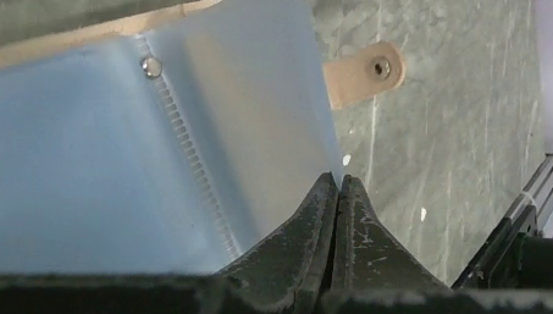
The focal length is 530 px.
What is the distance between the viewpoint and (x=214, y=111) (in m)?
0.174

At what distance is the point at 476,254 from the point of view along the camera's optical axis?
1.480 feet

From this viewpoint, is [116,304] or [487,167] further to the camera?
[487,167]

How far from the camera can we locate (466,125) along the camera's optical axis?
42.4cm

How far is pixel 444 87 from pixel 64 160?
0.302 m

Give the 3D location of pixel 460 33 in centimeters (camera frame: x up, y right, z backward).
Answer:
(10.2, 15.3, -41.4)

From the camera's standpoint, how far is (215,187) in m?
0.181

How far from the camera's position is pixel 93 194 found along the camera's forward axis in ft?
0.508

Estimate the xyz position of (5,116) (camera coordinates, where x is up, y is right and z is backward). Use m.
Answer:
(0.010, -0.065, -0.140)

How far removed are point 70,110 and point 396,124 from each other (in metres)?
0.213

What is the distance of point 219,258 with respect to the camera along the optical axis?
7.27 inches

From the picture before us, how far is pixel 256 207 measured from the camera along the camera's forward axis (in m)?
0.178

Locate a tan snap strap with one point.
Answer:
(368, 71)

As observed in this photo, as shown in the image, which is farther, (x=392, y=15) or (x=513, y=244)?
(x=513, y=244)

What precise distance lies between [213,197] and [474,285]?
1.088 feet

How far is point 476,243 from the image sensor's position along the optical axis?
44.4cm

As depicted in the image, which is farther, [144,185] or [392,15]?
[392,15]

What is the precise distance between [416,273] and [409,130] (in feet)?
0.872
